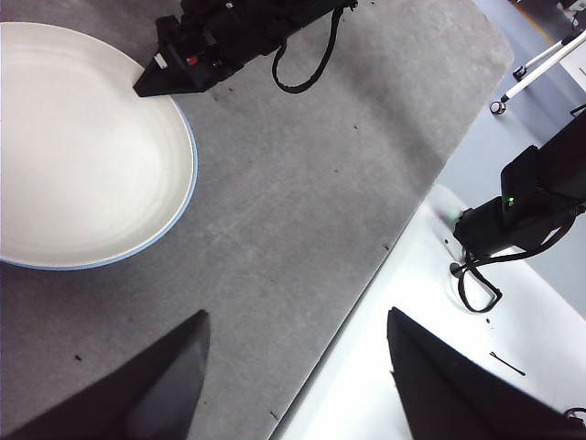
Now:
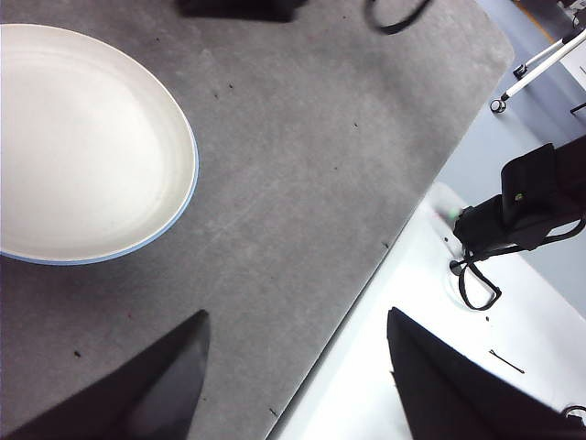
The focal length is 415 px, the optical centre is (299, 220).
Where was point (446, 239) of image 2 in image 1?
[446, 241]
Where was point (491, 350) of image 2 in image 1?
[491, 352]
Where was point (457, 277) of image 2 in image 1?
[457, 279]
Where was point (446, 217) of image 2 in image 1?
[446, 219]
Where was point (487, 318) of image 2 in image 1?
[488, 320]
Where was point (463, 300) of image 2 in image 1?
[463, 302]
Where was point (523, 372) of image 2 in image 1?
[523, 374]
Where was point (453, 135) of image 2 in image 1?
[453, 136]
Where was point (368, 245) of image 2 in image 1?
[368, 247]
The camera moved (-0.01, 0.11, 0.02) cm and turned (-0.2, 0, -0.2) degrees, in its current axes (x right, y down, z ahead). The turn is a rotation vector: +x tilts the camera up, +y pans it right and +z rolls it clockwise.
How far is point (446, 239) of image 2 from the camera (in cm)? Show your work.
Match in image 1: (446, 241)
Lens distortion: small
Without the rotation = (446, 241) rotated by (0.2, 0, 0.2) degrees = (446, 240)
Disparity in y = 240 − 239 = 1 px, too small to triangulate
Depth ≈ 52.4 cm
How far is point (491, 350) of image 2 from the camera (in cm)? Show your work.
Match in image 1: (491, 352)
Lens distortion: small
Without the rotation = (491, 352) rotated by (0.2, 0, 0.2) degrees = (490, 351)
Disparity in x = 490 − 491 = -1 px, too small to triangulate
Depth ≈ 48.8 cm
